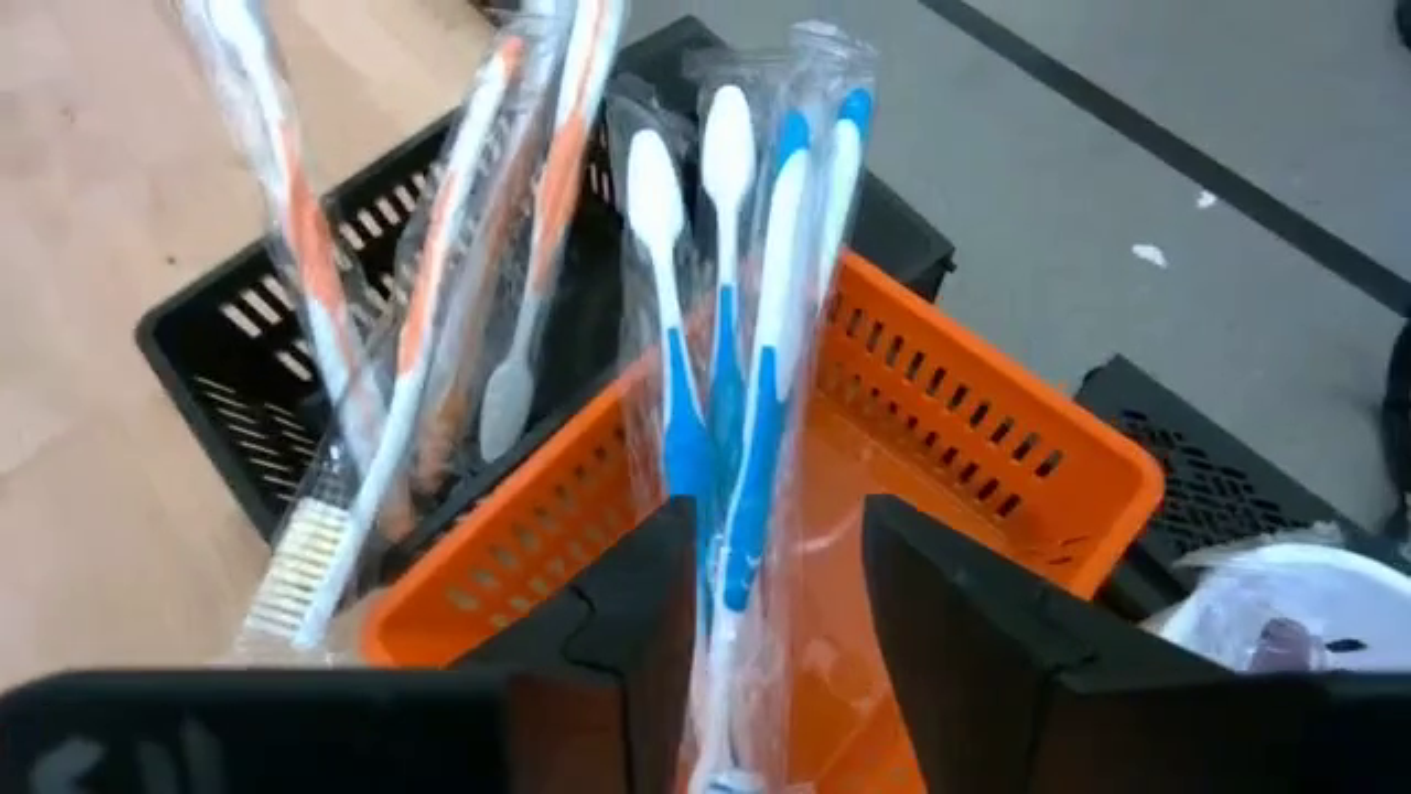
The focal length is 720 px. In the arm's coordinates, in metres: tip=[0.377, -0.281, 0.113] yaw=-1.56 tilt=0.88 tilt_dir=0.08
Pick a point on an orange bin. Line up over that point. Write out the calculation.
Orange bin: at (968, 477)
Spot straight below the gripper: (777, 620)
Offset right in the picture ≈ 0.058 m
Offset up in the picture ≈ 0.047 m
Picture right, in the arm's axes = (cos(yaw), sin(yaw)) = (cos(-1.56), sin(-1.56)) = (0.011, -1.000)
Picture up, in the arm's axes = (-sin(yaw), cos(yaw)) = (1.000, 0.011)
Move = offset right × picture right + offset up × picture up = 0.058 × (0.011, -1.000) + 0.047 × (1.000, 0.011) = (0.048, -0.057) m
New position = tip + move = (0.377, -0.281) + (0.048, -0.057) = (0.425, -0.338) m
Length of the move = √(0.048² + (-0.057)²) = 0.075 m
Lined up already (within 0.02 m)? 0.075 ≥ 0.02, so no
